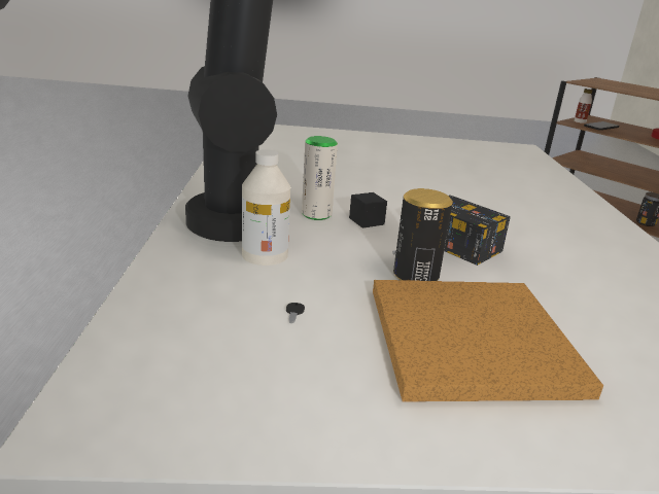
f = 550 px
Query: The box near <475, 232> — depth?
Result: Around 81.2 centimeters
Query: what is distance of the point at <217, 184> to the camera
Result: Around 83.2 centimeters
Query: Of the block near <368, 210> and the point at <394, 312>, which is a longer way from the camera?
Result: The block near <368, 210>
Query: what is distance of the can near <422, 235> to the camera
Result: Around 71.9 centimeters
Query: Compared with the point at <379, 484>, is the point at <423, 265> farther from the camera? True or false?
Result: True
